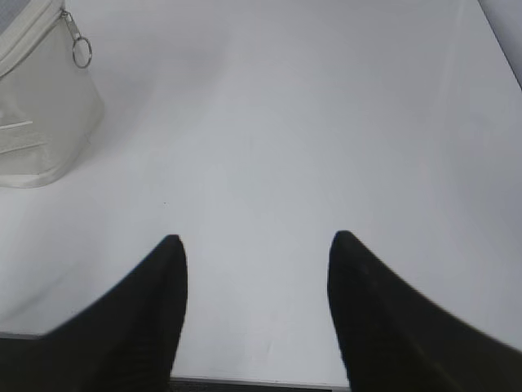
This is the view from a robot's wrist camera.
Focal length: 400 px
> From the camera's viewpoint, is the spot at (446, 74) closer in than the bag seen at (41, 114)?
no
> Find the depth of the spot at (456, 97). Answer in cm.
46.8 cm
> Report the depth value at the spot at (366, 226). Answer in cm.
37.4 cm
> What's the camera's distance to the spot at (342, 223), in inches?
14.8 in
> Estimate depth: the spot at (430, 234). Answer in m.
0.367 m
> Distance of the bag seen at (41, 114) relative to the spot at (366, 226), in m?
0.312 m
